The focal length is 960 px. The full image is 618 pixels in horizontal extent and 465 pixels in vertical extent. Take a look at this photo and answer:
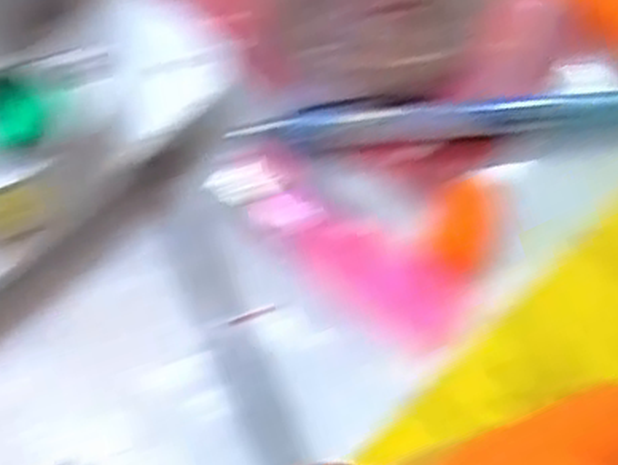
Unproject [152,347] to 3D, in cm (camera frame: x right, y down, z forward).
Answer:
(-4.4, 3.2, 26.7)

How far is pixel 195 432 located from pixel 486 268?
97mm

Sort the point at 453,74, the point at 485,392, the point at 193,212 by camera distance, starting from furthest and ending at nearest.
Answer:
1. the point at 453,74
2. the point at 193,212
3. the point at 485,392

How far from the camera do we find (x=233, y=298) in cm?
27.5

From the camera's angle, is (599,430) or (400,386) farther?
(400,386)

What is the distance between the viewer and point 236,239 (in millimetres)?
280

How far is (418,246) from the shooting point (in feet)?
0.937

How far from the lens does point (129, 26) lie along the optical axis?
29.7 centimetres

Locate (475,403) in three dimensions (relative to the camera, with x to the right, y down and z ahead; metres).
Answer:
(0.044, 0.045, 0.251)

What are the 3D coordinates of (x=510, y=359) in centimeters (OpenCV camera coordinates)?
(5.4, 3.4, 25.6)

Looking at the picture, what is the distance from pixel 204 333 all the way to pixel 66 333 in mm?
38

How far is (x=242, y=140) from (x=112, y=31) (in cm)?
5.0

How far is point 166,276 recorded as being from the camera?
0.275m

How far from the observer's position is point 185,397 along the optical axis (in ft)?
0.863

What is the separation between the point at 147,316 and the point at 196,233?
0.028 m

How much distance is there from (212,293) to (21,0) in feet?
0.321

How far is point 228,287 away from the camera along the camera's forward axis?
276 millimetres

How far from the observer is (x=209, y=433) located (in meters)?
0.260

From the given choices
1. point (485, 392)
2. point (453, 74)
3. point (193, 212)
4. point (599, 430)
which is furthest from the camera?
point (453, 74)

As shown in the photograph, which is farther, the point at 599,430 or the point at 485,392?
the point at 485,392

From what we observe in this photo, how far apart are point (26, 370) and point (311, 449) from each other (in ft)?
0.263

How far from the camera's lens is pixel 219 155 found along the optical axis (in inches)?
11.48

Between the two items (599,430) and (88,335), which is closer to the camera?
(599,430)
